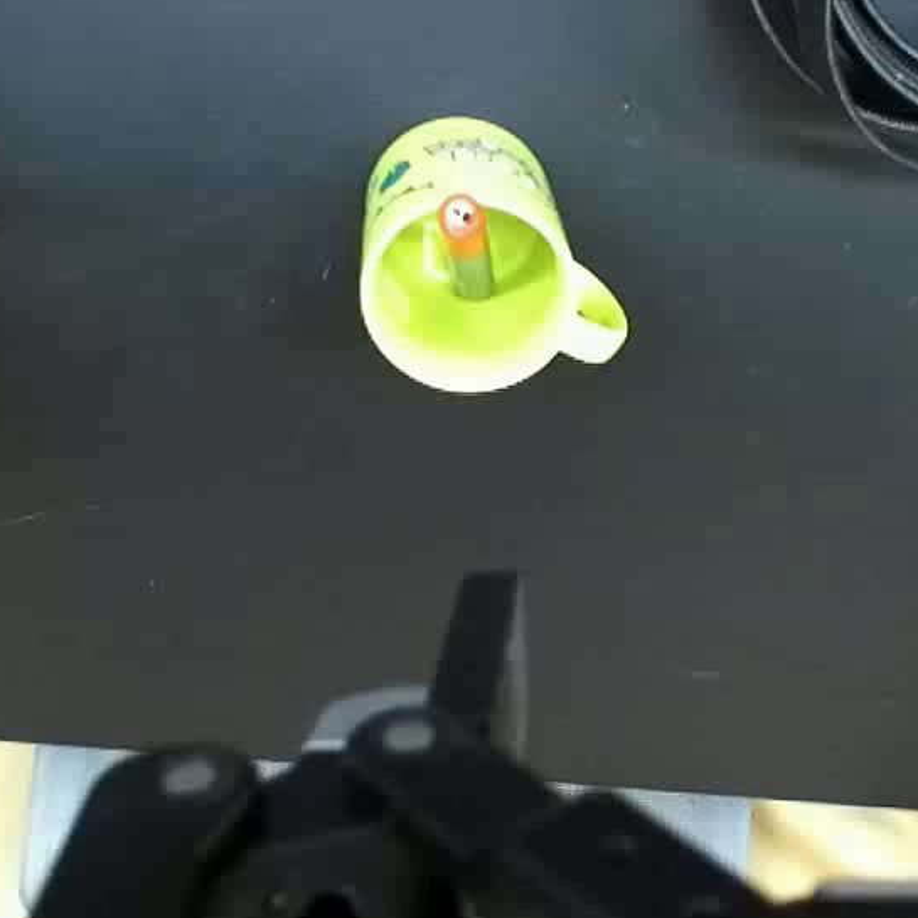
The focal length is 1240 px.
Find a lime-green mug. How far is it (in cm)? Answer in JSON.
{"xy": [406, 312], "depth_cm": 54.3}
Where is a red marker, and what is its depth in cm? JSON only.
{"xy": [469, 246], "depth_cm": 47.9}
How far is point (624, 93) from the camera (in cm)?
55.2
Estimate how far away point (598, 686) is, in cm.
75.3
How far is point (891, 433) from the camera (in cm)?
68.1
